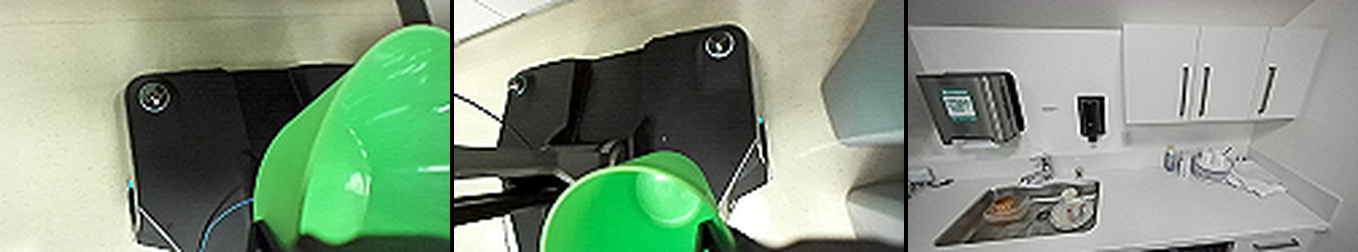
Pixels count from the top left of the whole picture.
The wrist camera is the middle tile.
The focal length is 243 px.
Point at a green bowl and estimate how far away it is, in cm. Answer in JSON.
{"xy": [634, 207], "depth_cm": 18.4}
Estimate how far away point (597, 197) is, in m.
0.156
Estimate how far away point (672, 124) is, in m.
0.469
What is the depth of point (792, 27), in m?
0.722
